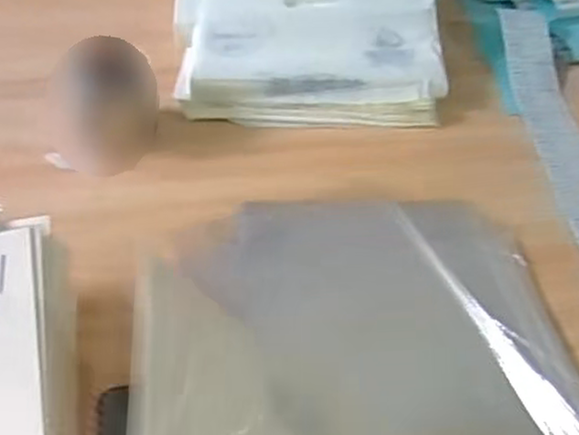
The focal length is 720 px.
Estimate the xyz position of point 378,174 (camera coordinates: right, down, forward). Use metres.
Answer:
(0.095, -0.046, 0.780)

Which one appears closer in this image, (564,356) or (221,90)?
(564,356)

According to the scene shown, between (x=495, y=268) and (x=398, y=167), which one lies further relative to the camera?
(x=398, y=167)

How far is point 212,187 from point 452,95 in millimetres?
320

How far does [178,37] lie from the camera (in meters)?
0.918

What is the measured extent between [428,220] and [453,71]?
0.967ft

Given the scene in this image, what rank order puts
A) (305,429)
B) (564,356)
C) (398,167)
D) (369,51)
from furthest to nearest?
(369,51), (398,167), (564,356), (305,429)

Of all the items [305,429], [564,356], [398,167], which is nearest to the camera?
[305,429]

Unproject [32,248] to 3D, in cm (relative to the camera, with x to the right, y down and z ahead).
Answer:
(-20.0, 2.4, 55.1)

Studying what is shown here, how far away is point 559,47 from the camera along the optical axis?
3.098 ft

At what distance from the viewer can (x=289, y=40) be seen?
0.884 metres

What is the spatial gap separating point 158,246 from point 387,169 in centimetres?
25.9

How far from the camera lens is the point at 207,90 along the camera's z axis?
837 mm

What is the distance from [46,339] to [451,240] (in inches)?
15.05

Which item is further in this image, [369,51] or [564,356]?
[369,51]

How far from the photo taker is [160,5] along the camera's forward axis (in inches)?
38.58

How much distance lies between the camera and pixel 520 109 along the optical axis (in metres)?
0.865

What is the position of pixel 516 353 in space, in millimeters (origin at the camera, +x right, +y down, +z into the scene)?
(187, 113, 608)

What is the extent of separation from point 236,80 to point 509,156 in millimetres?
320

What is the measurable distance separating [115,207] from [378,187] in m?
0.274

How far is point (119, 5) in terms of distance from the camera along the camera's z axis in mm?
975

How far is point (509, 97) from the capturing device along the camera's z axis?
2.883ft

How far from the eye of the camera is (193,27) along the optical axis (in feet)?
2.941
